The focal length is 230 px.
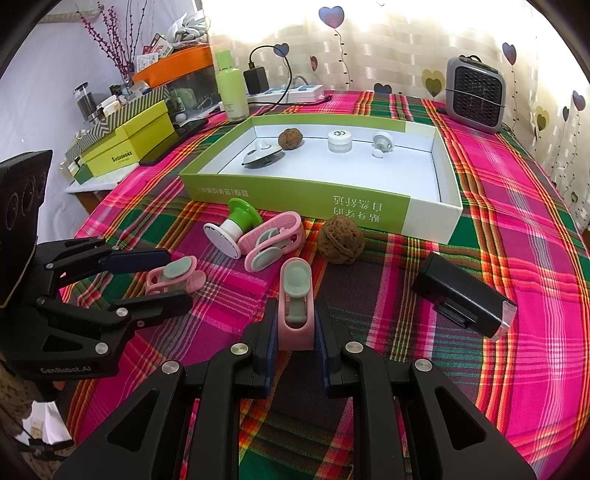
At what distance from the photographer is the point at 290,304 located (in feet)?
0.361

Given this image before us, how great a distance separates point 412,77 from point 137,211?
0.634 m

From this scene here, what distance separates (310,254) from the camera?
0.154 metres

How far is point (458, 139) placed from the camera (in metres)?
0.239

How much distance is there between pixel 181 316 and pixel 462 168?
0.997 feet

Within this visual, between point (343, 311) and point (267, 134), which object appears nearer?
point (343, 311)

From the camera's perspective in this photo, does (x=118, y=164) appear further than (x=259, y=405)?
Yes

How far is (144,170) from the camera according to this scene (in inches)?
12.95

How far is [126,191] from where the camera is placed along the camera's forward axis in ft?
0.966

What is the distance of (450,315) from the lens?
0.104 meters

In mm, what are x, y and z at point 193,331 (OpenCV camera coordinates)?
(-65, 54, 130)

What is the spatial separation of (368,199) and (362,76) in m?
0.496

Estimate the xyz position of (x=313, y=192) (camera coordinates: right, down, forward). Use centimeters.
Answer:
(1.4, -3.8, 15.2)

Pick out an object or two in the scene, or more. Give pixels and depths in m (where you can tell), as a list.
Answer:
- green bottle (229,87): 0.334 m
- walnut (341,240): 0.128 m
- grey heater (474,94)
- black charger (256,81): 0.412 m

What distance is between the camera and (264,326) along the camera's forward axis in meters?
0.093

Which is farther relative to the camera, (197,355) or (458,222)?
(458,222)

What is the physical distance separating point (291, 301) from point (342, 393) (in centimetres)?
5.4

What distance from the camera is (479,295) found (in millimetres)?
87
